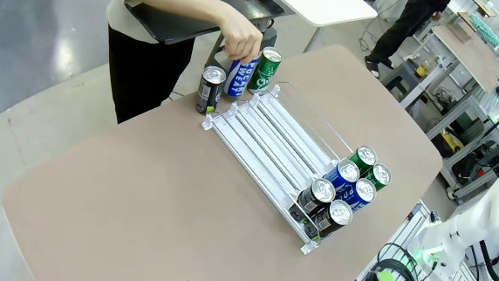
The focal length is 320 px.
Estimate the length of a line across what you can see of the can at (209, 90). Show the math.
Actual span: about 4.9 cm
Edge pixels: (199, 87), (220, 93)
Span in the image = sqrt((220 - 199)^2 + (93 - 87)^2) = 22 px
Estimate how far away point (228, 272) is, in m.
0.598
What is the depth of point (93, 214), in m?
0.550
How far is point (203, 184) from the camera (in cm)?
65.9
